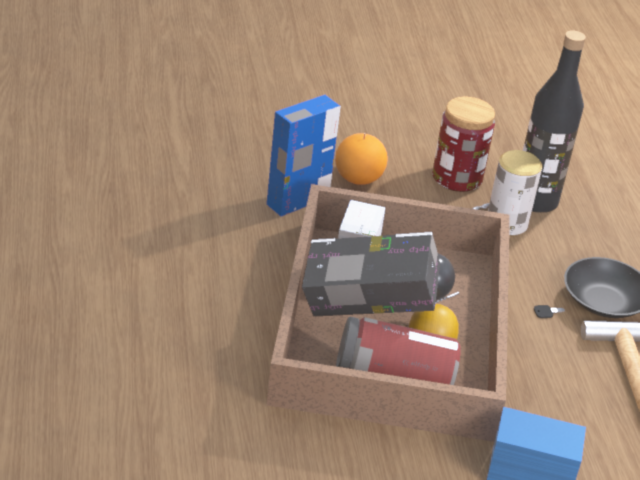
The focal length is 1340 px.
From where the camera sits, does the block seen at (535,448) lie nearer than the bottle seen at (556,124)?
Yes.
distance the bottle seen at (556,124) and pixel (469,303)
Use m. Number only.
0.32
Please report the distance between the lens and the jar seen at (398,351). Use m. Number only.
1.72
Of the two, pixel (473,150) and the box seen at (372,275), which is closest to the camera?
box seen at (372,275)
